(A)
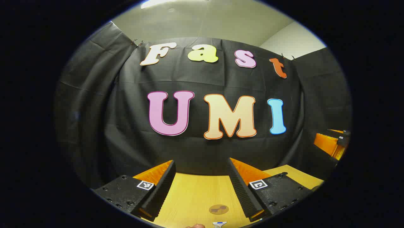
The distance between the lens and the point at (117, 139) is fifty-five centimetres.
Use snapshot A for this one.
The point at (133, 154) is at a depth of fifty-seven centimetres.
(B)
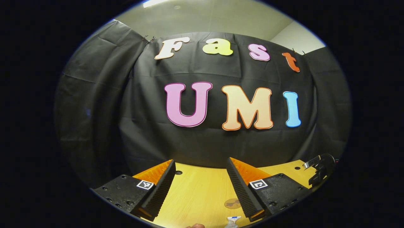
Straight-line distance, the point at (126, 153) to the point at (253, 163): ninety-nine centimetres.
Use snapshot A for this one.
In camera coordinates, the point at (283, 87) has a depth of fifty-seven centimetres.
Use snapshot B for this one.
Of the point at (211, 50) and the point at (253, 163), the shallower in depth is the point at (253, 163).
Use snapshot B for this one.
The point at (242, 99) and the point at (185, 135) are forty-two centimetres apart.
